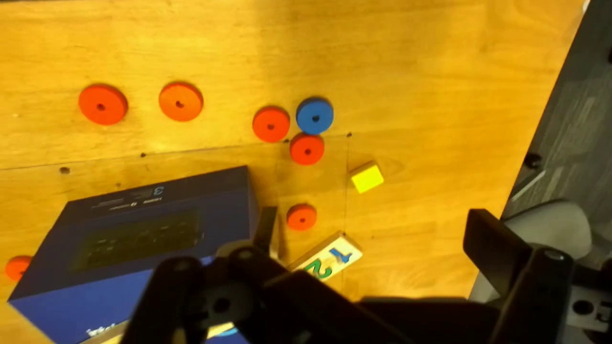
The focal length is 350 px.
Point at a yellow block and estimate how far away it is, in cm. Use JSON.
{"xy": [366, 177], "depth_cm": 40.3}
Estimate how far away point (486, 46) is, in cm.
34.3
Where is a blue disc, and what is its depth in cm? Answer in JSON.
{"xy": [315, 116], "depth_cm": 35.5}
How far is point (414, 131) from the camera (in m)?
0.39
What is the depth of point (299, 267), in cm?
47.5
